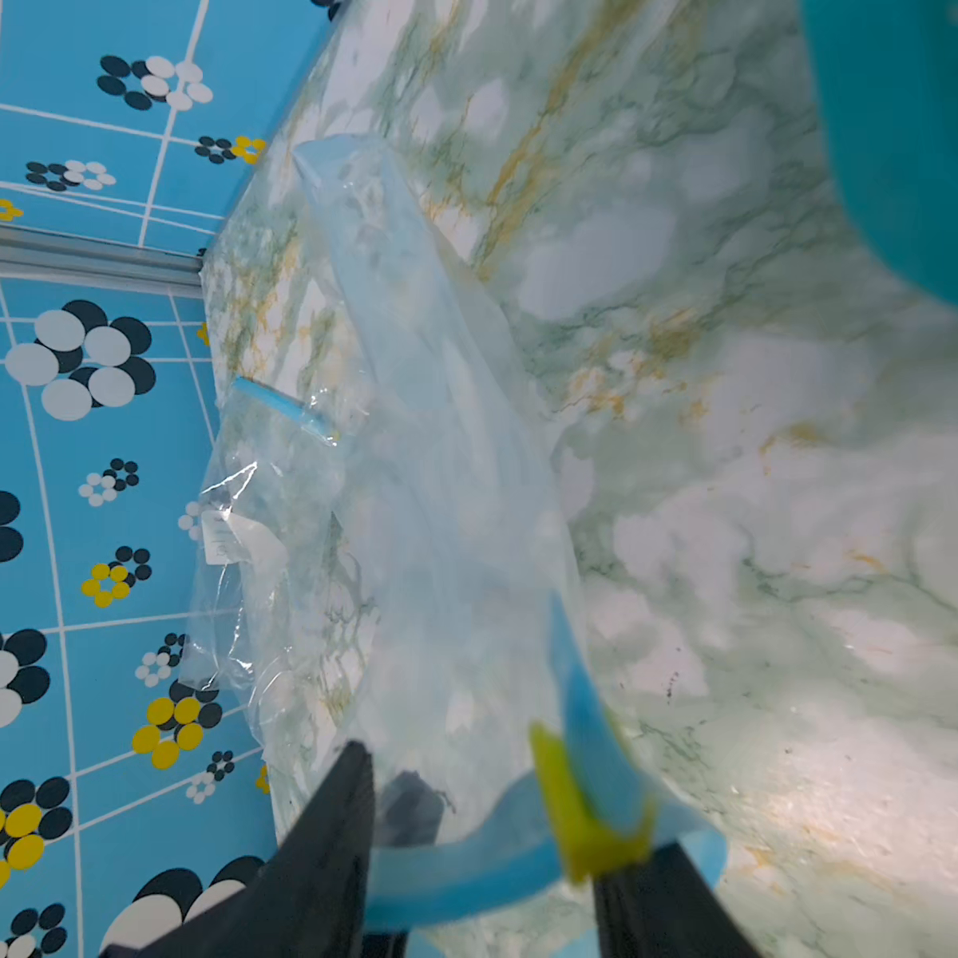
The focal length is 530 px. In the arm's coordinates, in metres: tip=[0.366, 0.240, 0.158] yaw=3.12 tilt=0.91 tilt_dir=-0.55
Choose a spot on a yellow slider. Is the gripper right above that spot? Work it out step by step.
Yellow slider: pixel (579, 814)
Spot straight below the gripper: (773, 604)
Gap right in the picture ≈ 0.026 m (measured parallel to the ground, though from here the point appears left of the landing spot)
Gap up in the picture ≈ 0.008 m (measured parallel to the ground, though from here the point appears below the landing spot)
Picture right, in the arm's axes = (cos(yaw), sin(yaw)) = (cos(3.12), sin(3.12)) = (-1.000, 0.022)
Picture up, in the arm's axes = (-sin(yaw), cos(yaw)) = (-0.022, -1.000)
Move = gap right · picture right + gap up · picture up = 0.026 · (-1.000, 0.022) + 0.008 · (-0.022, -1.000) = (-0.026, -0.007) m
New position = tip + move = (0.366, 0.240) + (-0.026, -0.007) = (0.340, 0.233) m
Length of the move = √((-0.026)² + (-0.007)²) = 0.027 m
Lined up (within 0.02 m)? 0.027 ≥ 0.02, so no
